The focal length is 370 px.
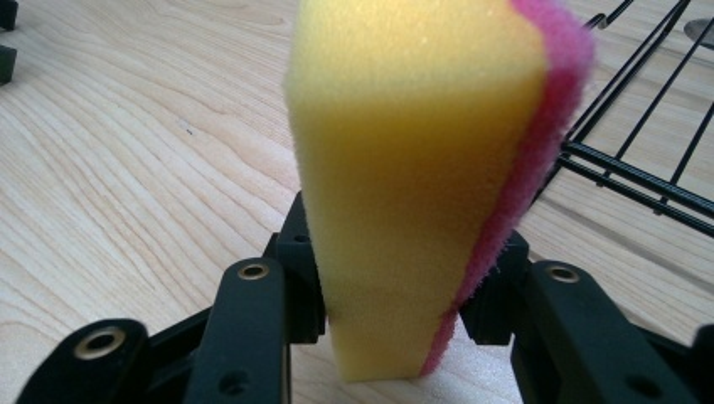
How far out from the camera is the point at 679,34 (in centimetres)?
24.2

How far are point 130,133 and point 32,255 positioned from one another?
0.249 feet

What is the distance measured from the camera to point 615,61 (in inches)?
8.89

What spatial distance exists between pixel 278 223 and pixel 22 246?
109 millimetres

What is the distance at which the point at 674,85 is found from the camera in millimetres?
210

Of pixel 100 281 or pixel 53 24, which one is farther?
pixel 53 24

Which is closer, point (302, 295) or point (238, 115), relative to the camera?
point (302, 295)

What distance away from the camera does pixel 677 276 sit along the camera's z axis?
0.136 m

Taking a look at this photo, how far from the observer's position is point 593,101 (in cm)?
20.1

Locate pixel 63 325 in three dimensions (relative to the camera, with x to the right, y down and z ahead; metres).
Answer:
(-0.107, 0.045, 0.133)

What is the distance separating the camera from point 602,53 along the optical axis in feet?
0.760

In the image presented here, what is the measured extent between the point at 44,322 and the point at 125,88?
0.488 feet

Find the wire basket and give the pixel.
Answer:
(640,160)

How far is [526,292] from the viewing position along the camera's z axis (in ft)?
0.237

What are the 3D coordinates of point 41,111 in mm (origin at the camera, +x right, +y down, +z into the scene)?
(-184, -52, 212)

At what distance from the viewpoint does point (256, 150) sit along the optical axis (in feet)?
0.608

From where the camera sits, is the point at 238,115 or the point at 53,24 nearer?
the point at 238,115

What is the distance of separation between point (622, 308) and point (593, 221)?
0.124ft
